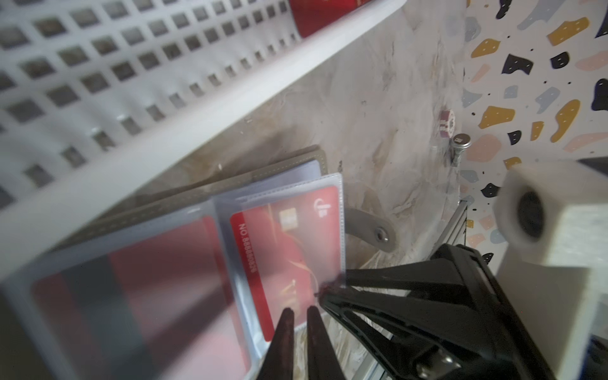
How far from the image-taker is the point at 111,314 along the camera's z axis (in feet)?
0.246

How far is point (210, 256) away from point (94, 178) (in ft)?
0.190

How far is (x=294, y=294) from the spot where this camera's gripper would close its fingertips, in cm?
2.6

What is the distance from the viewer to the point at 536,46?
0.364 metres

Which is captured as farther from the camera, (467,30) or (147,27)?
(467,30)

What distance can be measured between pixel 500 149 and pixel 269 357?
0.584 meters

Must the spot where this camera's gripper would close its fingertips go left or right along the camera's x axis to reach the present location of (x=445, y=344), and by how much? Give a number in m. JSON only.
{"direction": "right", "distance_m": 0.071}

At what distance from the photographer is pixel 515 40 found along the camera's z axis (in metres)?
0.377

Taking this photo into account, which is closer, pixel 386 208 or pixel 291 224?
pixel 291 224

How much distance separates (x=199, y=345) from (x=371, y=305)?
0.086m

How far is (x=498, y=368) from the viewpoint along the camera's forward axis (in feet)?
0.315

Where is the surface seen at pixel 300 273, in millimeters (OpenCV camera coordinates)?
(0, 40, 119)

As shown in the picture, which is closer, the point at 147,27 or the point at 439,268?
the point at 147,27

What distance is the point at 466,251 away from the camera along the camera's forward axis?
0.150 metres

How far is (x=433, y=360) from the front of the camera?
117 millimetres

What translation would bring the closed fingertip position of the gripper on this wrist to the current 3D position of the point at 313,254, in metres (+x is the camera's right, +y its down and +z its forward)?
(0.007, -0.021, 0.023)

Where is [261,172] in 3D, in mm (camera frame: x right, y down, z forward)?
(-22, -13, 119)

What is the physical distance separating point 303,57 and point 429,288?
5.30 inches

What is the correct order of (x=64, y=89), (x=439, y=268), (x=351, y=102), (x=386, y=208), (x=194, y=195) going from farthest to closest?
(x=386, y=208) → (x=351, y=102) → (x=439, y=268) → (x=194, y=195) → (x=64, y=89)

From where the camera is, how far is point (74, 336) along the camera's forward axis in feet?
0.227

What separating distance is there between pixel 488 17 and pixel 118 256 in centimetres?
60.7

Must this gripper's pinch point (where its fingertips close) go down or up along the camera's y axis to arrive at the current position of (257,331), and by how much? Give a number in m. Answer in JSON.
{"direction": "down", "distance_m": 0.018}

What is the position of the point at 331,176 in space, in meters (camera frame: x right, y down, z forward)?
(0.016, -0.010, 0.111)

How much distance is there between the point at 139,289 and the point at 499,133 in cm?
60.4

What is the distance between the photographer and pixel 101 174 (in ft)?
0.150

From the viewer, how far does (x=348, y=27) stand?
0.093 m

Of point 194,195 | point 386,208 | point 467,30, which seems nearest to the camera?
point 194,195
